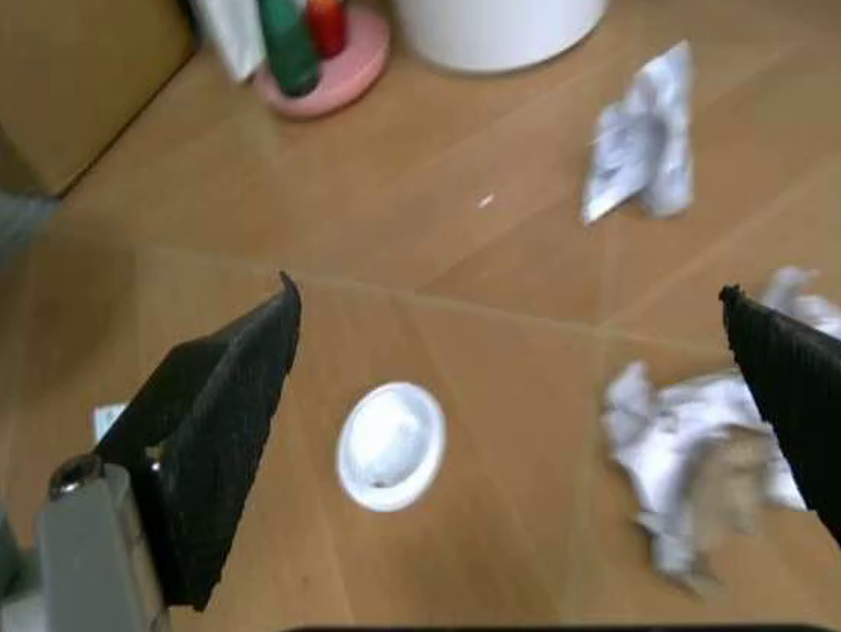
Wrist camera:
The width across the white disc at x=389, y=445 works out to 94 millimeters.
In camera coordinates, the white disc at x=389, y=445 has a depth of 433 millimeters.
